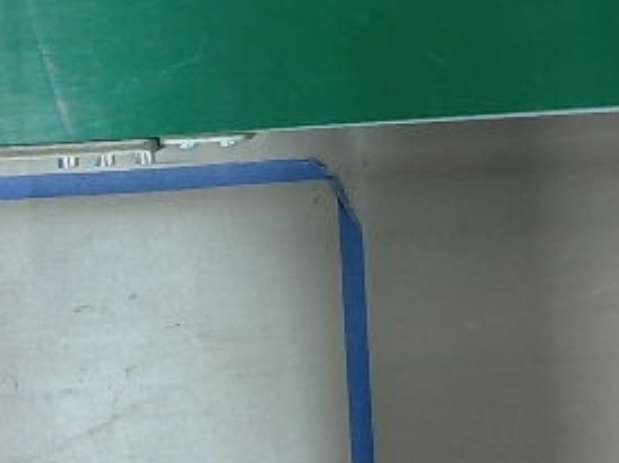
- Let me know the depth of the spot at pixel <194, 331>. (in cm) Tell me briefly.
- Maybe 45.8 cm.
- Which one is closer to the lens, the spot at pixel <307, 32> or the spot at pixel <262, 185>, in this image? Tell me briefly.
- I'd say the spot at pixel <307, 32>.
- Estimate the distance that separates the spot at pixel <131, 230> and the spot at pixel <34, 185>. (in cm) Tell me briefly.
- Close to 4.6 cm.
- How much distance lies between the spot at pixel <262, 185> and the spot at pixel <41, 347>, point to point in cm? Tell me briefly.
- Roughly 12.0 cm in a straight line.
- Guess how far the spot at pixel <41, 347> is from the lens. (in cm) Tell me briefly.
- Somewhere near 45.9 cm.
- Tell me if the spot at pixel <613, 131> is nearer to the camera than 30 cm.
- nope
- So is the spot at pixel <131, 230> further from the camera than 20 cm, would you say?
- yep
